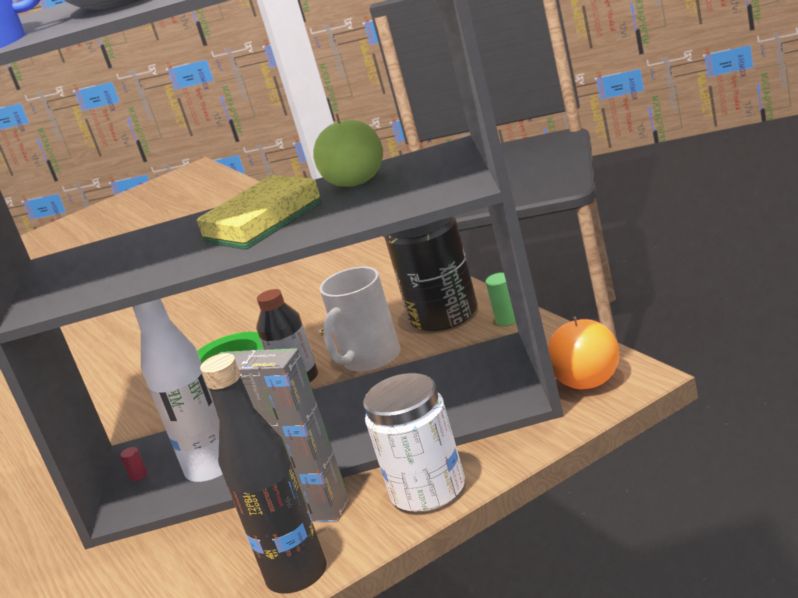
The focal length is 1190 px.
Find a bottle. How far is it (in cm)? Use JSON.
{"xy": [263, 484], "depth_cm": 103.3}
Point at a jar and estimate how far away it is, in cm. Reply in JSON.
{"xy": [414, 442], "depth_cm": 110.0}
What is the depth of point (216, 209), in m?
1.194
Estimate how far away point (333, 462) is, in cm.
116.3
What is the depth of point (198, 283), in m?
1.123
